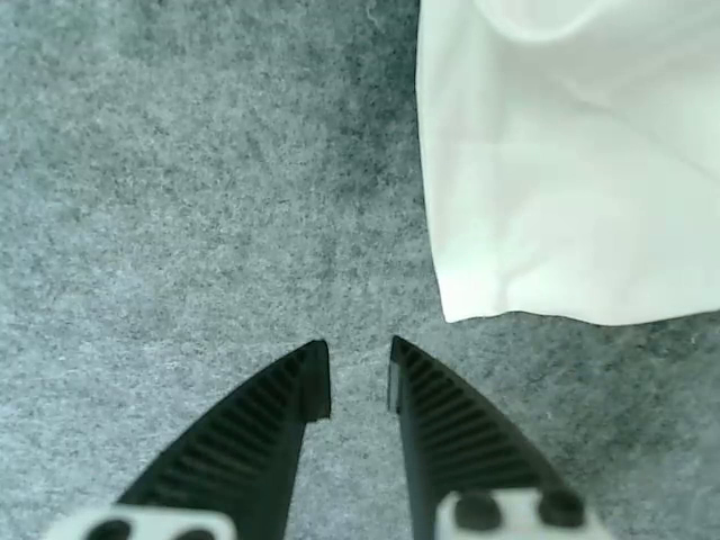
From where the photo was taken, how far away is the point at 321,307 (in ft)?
0.579

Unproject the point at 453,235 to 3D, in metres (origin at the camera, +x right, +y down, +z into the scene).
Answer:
(0.031, -0.012, 0.165)

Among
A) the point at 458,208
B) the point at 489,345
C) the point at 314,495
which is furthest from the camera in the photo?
the point at 314,495

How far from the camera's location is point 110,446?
204 millimetres

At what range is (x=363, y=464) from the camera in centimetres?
21.5

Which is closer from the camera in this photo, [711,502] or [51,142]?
[51,142]

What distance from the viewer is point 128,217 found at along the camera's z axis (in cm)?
15.6

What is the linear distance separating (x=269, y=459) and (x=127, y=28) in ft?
0.366

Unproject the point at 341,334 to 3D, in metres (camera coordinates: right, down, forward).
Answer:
(-0.006, 0.023, 0.183)

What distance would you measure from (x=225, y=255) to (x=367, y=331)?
5.6 centimetres

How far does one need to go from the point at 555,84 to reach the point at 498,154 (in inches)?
0.93

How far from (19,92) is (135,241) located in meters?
0.050

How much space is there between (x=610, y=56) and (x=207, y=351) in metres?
0.158

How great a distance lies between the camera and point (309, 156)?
14.9 centimetres

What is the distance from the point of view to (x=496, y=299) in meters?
0.179

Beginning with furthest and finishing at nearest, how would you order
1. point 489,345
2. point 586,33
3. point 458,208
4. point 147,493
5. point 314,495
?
point 314,495 > point 489,345 > point 458,208 > point 586,33 > point 147,493

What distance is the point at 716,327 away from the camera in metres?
0.193

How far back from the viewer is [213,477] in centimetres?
8.5

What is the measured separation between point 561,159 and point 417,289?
6.1 cm

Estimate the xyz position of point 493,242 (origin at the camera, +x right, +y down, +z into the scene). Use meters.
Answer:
(0.045, -0.010, 0.168)

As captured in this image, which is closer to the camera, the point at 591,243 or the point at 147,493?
the point at 147,493

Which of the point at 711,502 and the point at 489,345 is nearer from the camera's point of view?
the point at 489,345

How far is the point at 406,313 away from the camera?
0.589ft
